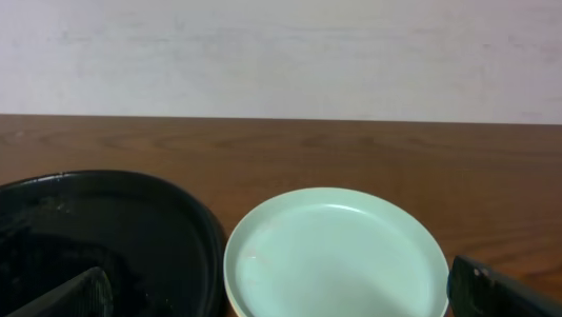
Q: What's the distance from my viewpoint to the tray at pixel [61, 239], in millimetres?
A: 341mm
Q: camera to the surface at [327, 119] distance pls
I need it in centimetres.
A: 62.7cm
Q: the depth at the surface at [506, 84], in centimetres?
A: 58.3cm
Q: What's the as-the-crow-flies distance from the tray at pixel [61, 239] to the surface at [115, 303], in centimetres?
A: 11.6cm
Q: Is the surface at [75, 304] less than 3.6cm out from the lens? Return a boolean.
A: false
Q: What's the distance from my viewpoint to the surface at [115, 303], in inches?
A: 10.9in
